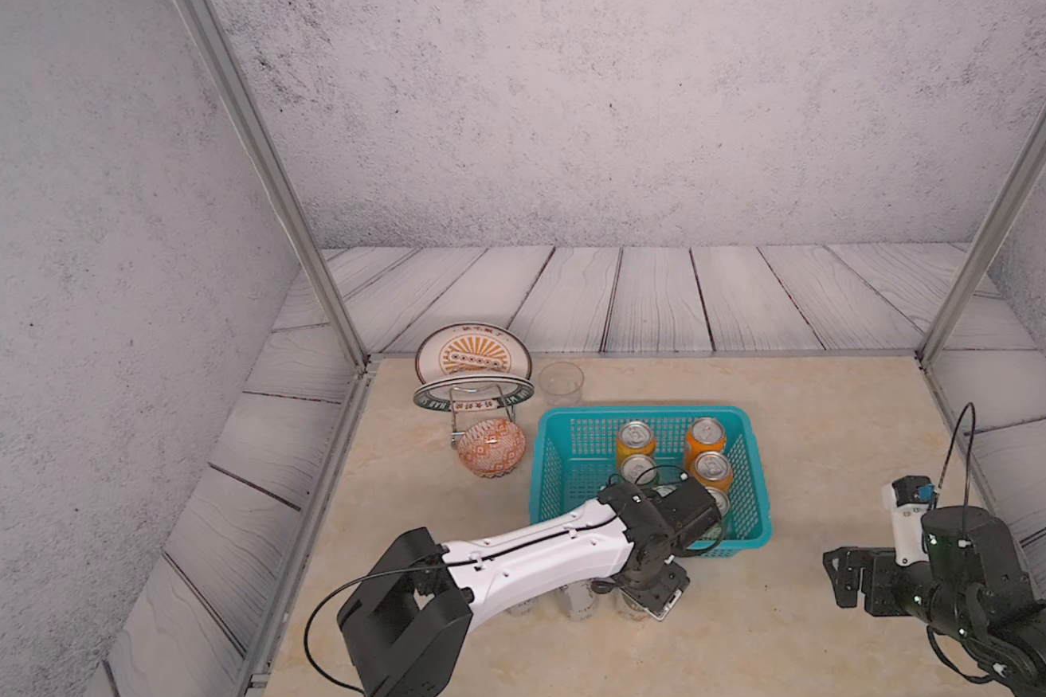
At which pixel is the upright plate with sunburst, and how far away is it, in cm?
(460, 348), 103.1 cm
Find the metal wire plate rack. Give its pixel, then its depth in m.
(451, 400), 1.027 m
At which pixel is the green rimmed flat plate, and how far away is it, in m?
(467, 393), 1.007 m
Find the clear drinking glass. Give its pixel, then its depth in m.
(562, 381), 1.135 m
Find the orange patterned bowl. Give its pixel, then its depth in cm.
(491, 448), 107.7 cm
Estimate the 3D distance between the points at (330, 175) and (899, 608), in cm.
101.2
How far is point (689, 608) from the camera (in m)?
0.894
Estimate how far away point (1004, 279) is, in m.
1.042
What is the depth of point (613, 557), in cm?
56.5
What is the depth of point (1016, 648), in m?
0.473
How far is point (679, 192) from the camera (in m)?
0.997
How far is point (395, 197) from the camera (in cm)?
100.7
